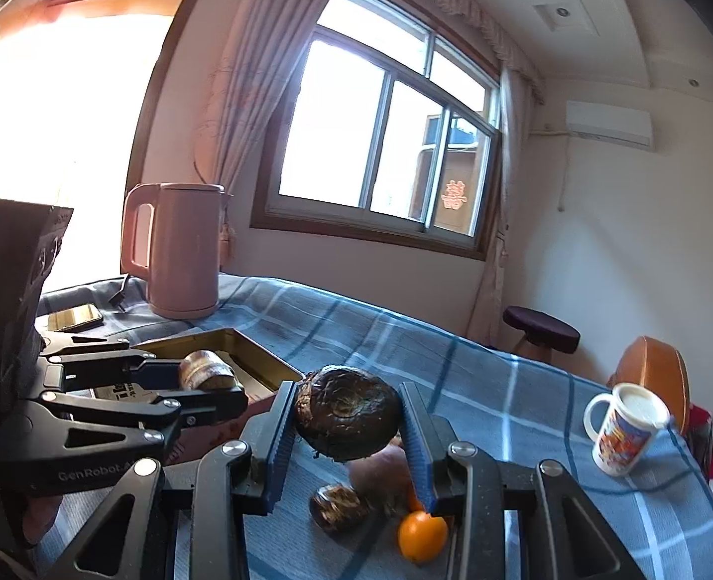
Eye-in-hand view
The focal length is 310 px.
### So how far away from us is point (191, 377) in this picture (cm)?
14.3 cm

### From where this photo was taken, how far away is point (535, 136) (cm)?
209.5 cm

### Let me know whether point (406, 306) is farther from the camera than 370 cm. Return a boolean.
false

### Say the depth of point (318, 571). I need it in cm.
13.3 cm

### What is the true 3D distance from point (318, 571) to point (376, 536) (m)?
0.054 m

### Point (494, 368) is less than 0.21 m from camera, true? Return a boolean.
false

